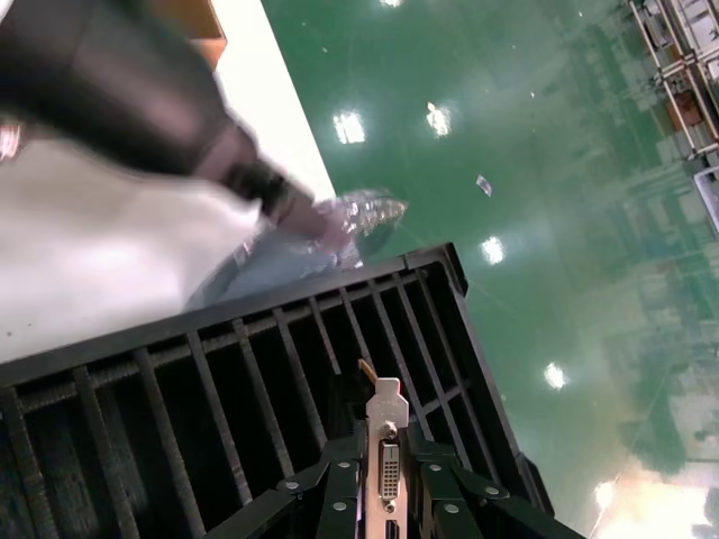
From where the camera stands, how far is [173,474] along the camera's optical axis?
31.1 centimetres

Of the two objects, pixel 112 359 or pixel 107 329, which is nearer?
pixel 112 359

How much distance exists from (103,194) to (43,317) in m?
0.136

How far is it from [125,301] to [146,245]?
0.212ft

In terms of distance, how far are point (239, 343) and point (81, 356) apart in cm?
11.4

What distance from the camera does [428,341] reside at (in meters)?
0.517

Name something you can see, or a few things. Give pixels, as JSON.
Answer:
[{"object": "graphics card", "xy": [387, 449]}]

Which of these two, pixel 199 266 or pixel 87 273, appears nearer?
pixel 87 273

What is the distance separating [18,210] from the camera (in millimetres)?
401

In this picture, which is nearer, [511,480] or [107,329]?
[107,329]

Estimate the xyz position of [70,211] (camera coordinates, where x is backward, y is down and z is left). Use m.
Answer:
(-0.428, -0.060, 0.287)

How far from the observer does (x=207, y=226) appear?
20.19 inches

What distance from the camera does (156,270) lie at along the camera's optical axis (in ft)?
1.526

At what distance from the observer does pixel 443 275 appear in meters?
0.511

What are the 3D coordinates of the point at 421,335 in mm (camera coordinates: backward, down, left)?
(-494, 71, -67)

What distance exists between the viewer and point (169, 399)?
346 mm

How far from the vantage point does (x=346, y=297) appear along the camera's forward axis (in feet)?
1.464

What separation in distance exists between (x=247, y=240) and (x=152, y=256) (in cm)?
11.1
